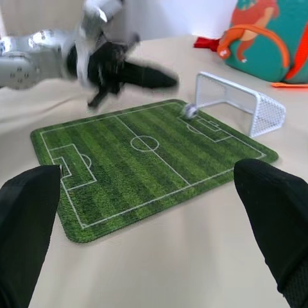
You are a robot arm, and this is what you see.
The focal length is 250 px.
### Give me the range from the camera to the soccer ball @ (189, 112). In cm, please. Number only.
35.8

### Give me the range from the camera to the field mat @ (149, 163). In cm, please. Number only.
26.3

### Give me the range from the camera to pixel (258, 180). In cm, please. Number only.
8.4

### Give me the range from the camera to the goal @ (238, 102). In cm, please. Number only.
40.1

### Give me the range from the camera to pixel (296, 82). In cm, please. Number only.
48.1

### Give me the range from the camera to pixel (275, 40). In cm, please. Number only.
47.6

